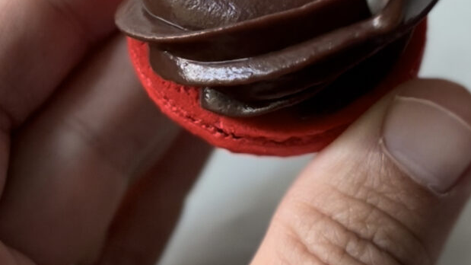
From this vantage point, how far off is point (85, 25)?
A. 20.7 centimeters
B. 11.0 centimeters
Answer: A
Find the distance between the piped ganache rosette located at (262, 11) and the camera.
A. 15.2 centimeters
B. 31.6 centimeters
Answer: A
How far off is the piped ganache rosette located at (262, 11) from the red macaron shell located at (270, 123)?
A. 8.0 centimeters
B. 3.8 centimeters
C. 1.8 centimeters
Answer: C
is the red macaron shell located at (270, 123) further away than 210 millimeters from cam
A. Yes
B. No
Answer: B
